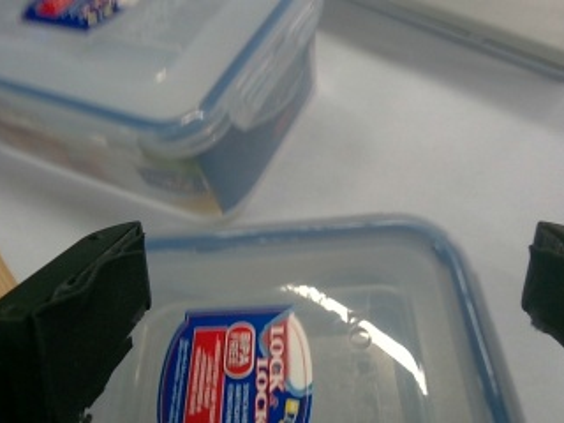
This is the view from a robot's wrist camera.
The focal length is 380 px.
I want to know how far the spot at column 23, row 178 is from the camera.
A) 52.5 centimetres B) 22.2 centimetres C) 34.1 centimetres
B)

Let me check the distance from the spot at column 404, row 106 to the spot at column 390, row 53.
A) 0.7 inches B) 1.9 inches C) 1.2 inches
B)

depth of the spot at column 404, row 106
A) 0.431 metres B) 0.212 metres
B)

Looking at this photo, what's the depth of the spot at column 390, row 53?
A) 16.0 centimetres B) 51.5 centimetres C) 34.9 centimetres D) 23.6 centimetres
D)

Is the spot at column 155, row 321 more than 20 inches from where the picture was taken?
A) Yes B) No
B)

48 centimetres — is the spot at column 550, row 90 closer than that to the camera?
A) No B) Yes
B)

